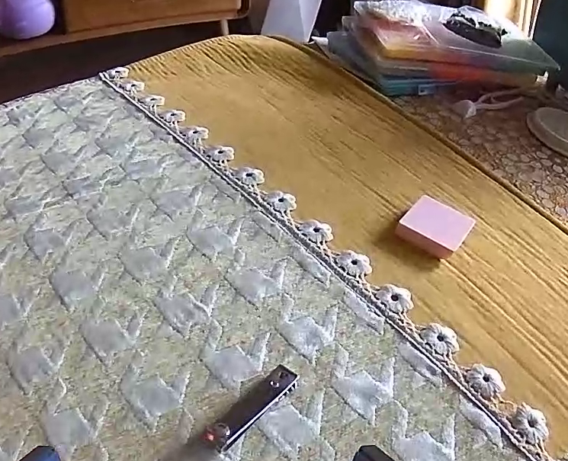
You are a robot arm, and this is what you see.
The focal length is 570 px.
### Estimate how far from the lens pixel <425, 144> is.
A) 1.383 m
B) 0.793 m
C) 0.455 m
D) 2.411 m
C

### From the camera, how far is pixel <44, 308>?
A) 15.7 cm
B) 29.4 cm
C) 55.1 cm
B

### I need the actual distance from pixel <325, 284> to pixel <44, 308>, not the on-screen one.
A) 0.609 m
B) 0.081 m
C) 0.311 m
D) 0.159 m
D

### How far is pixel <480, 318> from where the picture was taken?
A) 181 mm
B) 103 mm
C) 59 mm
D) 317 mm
D

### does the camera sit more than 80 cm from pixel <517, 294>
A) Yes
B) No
B

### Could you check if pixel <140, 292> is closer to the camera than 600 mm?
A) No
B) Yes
B

